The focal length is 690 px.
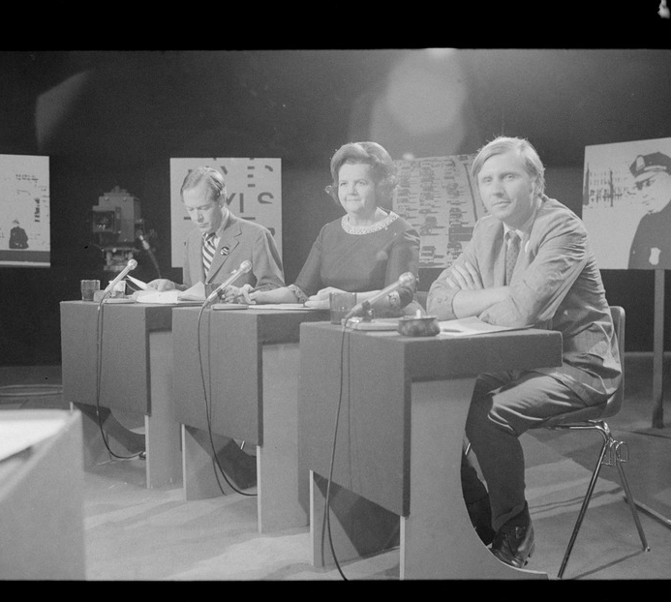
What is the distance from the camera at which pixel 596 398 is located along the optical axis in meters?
2.19

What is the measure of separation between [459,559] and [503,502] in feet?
0.78

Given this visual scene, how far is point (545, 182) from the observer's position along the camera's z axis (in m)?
2.16

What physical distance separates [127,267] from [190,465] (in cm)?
73

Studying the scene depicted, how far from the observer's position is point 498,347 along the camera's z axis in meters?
2.03

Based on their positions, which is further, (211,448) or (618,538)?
(211,448)

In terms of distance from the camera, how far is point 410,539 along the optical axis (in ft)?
6.66

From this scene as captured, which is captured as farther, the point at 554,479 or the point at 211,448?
the point at 211,448

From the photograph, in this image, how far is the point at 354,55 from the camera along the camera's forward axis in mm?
2210

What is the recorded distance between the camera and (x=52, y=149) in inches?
90.5

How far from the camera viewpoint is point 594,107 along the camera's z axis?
2160 millimetres

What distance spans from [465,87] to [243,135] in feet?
2.38

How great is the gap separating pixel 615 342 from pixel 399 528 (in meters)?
0.94

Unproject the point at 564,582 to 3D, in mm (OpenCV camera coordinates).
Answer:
(728, 897, 2144)

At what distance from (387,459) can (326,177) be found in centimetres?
92

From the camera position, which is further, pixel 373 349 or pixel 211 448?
pixel 211 448

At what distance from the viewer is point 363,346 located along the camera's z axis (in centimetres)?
206

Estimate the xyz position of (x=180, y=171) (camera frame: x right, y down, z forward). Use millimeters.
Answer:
(-503, -420, 2282)

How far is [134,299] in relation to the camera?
2.40 m

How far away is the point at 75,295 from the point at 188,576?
99cm

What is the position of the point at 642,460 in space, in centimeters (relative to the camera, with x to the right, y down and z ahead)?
(99, 51, 217)
